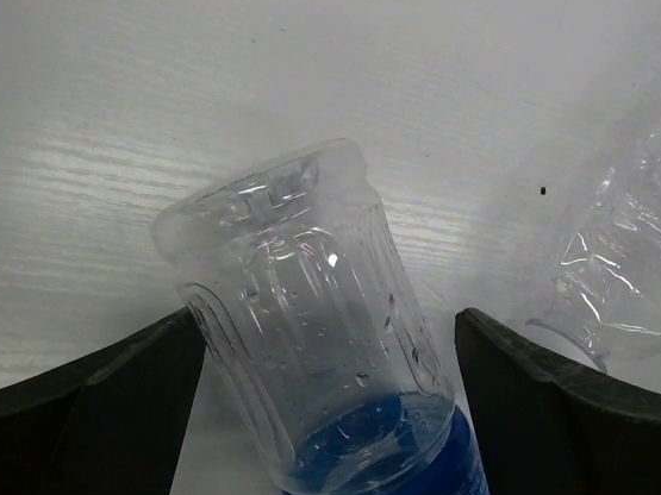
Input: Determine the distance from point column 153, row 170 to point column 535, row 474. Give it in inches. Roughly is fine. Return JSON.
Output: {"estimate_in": 6}
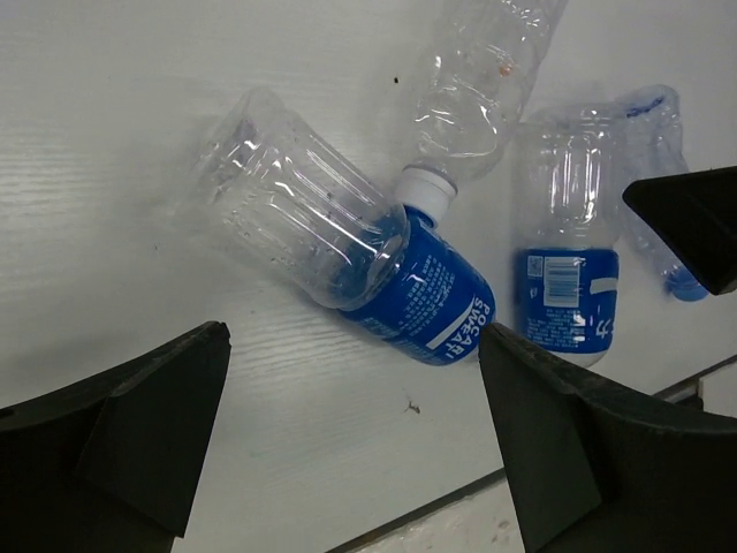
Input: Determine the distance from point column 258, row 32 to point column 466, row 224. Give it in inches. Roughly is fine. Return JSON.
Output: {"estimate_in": 7}
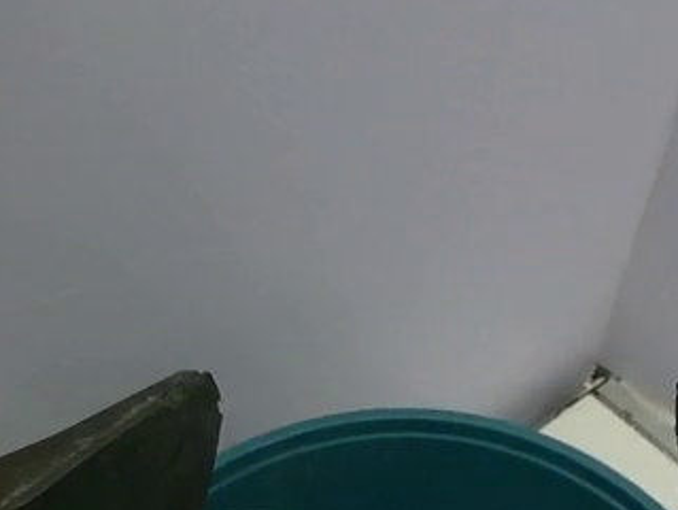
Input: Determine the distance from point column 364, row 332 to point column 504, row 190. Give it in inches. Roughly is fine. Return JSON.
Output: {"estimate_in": 5}
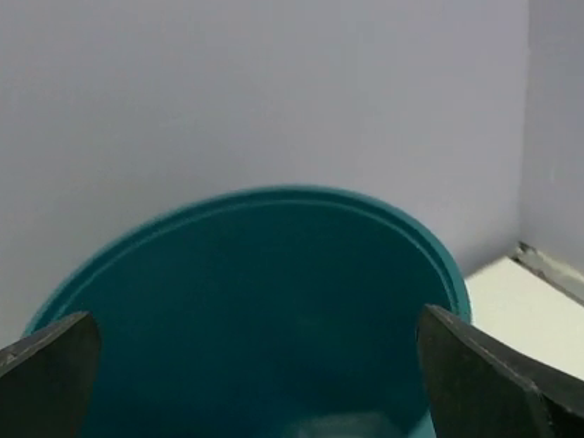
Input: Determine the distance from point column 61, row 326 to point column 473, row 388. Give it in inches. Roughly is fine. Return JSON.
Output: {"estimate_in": 4}
